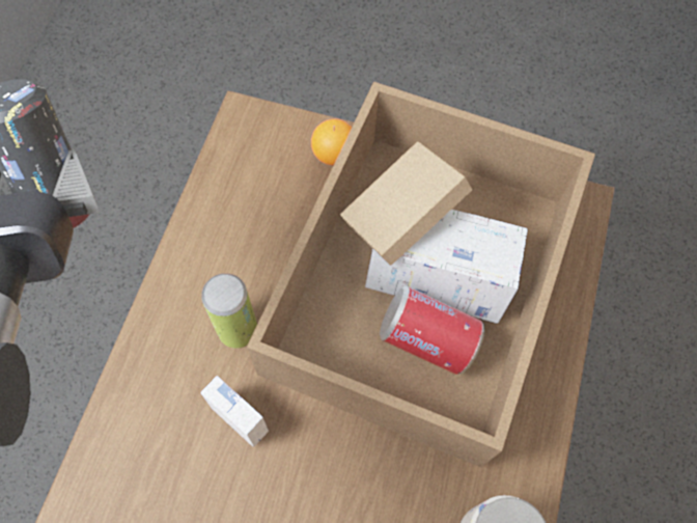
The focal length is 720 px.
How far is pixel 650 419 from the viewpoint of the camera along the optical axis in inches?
61.65

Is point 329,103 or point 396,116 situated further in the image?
point 329,103

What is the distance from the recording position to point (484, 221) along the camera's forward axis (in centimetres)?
91.0

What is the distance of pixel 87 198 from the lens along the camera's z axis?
0.556 metres

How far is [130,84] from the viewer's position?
6.238 feet

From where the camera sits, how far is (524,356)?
82.0 cm

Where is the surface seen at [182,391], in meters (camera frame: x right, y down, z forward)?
(-0.213, 0.167, 0.917)

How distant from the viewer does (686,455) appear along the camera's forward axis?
1.537 meters

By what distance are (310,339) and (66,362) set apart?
2.874 ft

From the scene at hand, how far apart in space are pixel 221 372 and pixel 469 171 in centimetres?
45.1

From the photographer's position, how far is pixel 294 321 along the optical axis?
0.955 metres

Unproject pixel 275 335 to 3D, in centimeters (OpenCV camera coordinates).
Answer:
(-9.1, 9.2, 89.2)

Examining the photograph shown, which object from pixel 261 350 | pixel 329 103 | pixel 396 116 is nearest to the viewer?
pixel 261 350

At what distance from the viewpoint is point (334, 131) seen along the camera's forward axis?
100.9cm

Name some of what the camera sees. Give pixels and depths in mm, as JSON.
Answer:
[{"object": "box", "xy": [235, 411], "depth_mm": 824}, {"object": "jar", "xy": [23, 136], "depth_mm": 565}, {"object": "can", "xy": [229, 309], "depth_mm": 821}]

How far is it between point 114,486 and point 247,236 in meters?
0.368

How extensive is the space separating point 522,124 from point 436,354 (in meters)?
1.147

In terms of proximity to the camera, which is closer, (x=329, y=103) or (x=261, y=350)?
(x=261, y=350)
